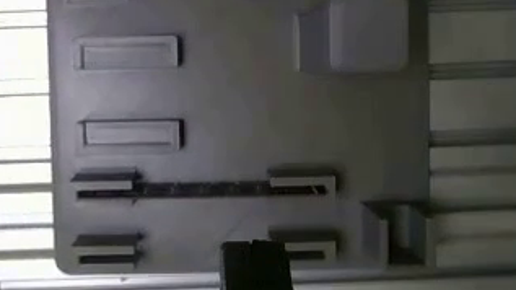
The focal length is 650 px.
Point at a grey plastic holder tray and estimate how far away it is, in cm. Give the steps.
Pixel: (238, 51)
Edge pixels: (53, 92), (428, 86)
Apparent span = √((428 - 53)² + (92 - 86)²) = 375 px
Real span ≈ 21.4 cm
Depth = focal length · real span / apparent span = 650 · 21.4 / 375 = 37.1 cm
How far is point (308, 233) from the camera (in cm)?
37.0
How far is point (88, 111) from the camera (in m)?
0.366
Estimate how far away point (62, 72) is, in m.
0.365
